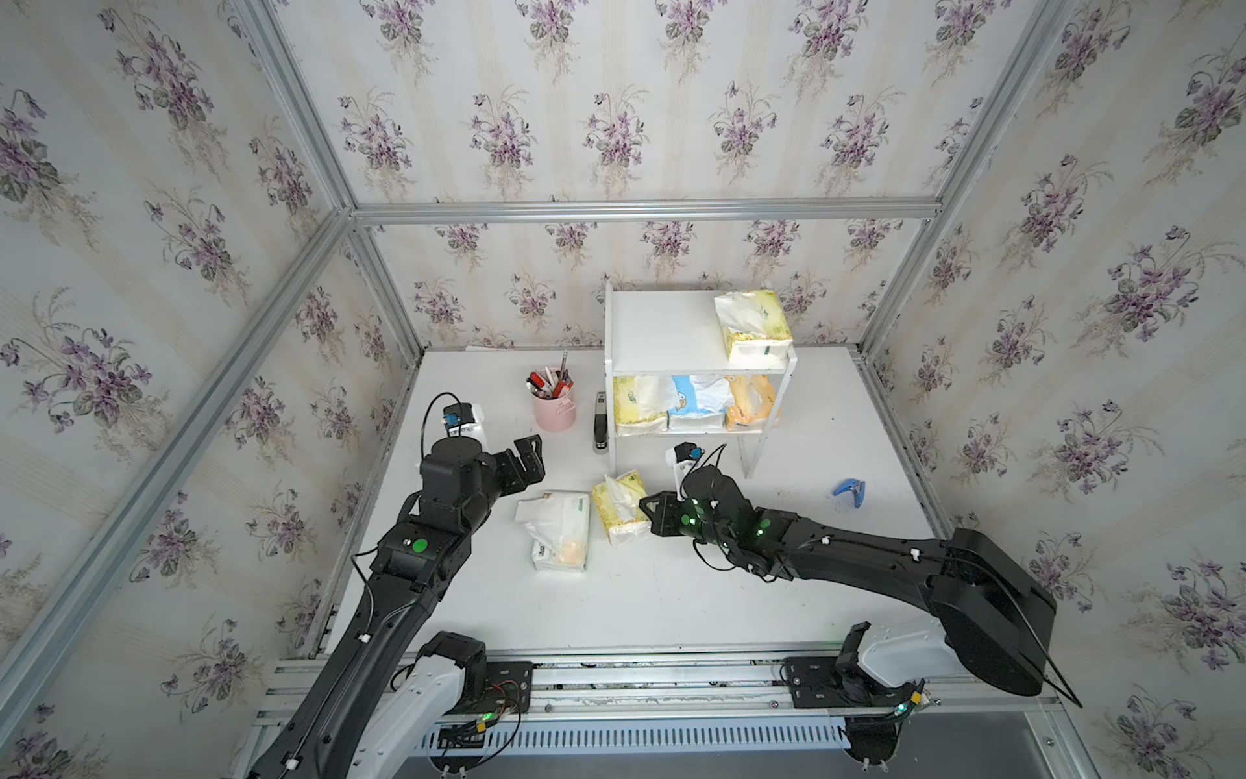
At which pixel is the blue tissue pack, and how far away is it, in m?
(688, 415), 0.837 m
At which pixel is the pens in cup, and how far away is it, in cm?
(548, 385), 102.3 cm
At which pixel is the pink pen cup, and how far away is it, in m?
(553, 415), 1.009 m
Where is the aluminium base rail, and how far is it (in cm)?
(602, 703), 73.4 cm
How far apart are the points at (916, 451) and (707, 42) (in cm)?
94.0
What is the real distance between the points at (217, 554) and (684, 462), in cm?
68.2
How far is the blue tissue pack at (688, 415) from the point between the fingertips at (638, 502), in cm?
17.6
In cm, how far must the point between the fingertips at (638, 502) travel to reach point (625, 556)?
12.6
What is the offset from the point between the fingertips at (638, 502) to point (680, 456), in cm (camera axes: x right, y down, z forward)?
6.5, -9.0, -6.4
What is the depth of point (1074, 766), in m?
0.699
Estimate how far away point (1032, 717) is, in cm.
73.4
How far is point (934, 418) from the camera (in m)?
1.037
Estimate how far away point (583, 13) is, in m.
0.746
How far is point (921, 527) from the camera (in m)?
0.938
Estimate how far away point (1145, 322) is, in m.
0.626
